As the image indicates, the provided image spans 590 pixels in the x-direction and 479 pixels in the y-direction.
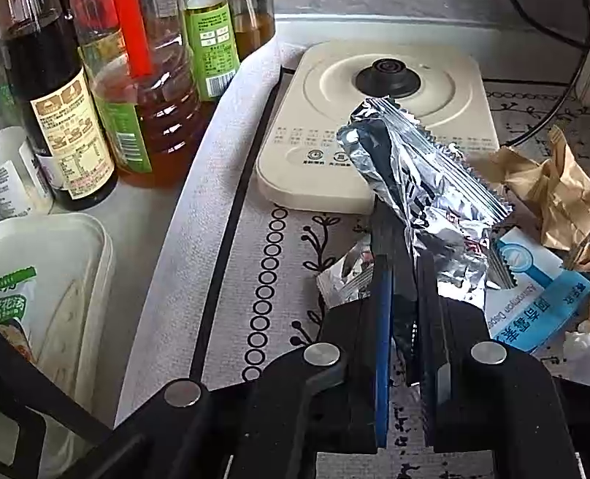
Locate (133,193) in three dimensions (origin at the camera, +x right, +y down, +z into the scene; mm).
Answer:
(-130, -32, 344)

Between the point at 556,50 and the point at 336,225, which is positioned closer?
the point at 336,225

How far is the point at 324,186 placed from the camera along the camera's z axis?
28.8 cm

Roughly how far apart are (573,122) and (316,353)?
39.2 centimetres

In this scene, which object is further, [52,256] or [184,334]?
[52,256]

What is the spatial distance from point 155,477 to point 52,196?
33.3 centimetres

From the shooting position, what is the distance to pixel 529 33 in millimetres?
381

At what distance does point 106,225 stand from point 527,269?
290 millimetres

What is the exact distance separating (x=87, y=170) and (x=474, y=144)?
290mm

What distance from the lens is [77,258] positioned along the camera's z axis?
11.04 inches

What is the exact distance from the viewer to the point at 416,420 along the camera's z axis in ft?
0.683

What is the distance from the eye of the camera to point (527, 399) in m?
0.066

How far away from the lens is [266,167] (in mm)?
305

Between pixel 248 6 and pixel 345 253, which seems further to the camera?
pixel 248 6

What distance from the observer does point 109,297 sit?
10.98 inches

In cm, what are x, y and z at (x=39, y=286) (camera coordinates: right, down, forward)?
(-17.2, 3.9, 26.6)

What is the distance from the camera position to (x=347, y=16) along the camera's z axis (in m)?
0.421

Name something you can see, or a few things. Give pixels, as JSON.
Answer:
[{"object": "silver foil wrapper", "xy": [420, 190]}]
